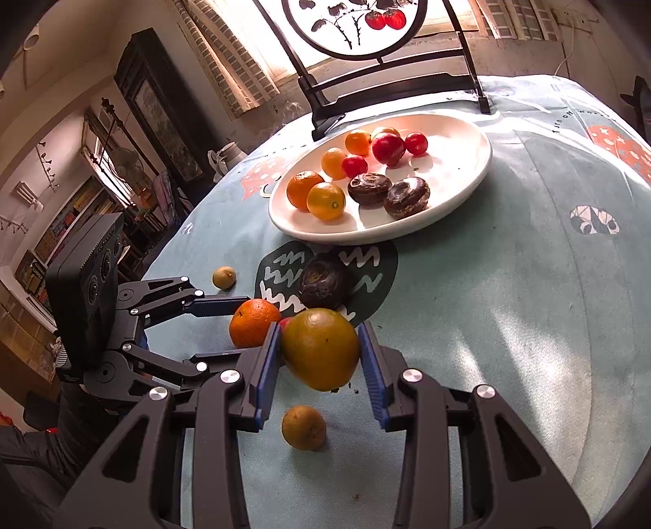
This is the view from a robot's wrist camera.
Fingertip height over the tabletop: 4 cm
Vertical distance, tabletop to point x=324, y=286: 2 cm
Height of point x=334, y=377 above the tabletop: 4 cm
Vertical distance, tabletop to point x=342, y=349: 5 cm
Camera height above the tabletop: 14 cm
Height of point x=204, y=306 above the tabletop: 4 cm
